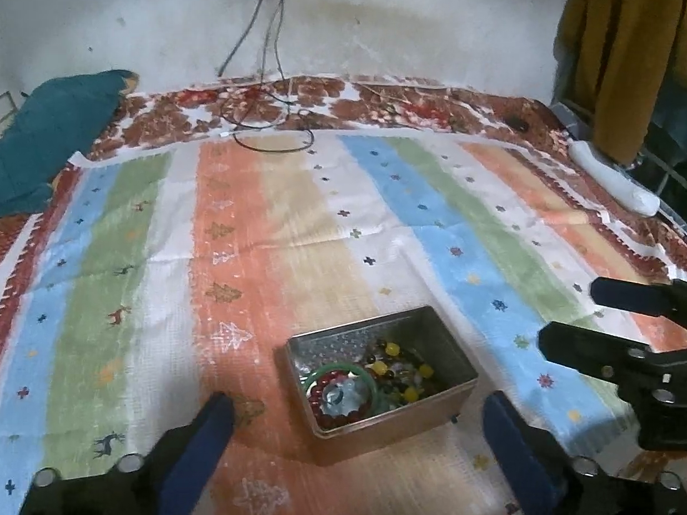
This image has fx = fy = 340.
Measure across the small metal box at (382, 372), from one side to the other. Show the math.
Actual size ≈ 10.7 cm
Edges: (368, 319), (400, 439)
Size in pixels = √((400 − 368)² + (439 − 319)²) = 124 px
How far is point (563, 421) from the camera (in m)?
0.306
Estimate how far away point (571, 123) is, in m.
1.016
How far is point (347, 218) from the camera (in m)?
0.504
